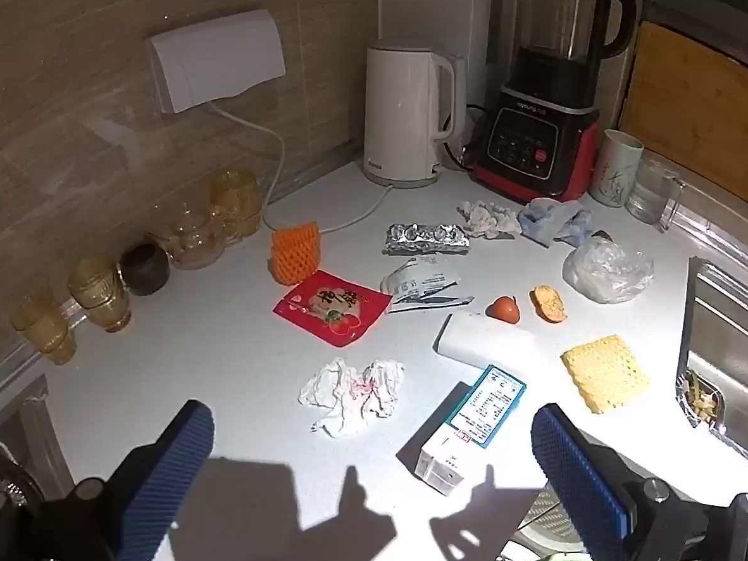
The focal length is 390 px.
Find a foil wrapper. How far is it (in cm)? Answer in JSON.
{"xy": [404, 240], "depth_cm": 55.5}
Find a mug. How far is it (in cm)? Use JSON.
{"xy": [618, 160], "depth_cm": 57.9}
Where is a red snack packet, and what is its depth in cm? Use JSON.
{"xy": [333, 309], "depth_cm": 46.2}
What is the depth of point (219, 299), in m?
0.490
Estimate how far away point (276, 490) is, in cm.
31.8
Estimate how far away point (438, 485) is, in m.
0.307
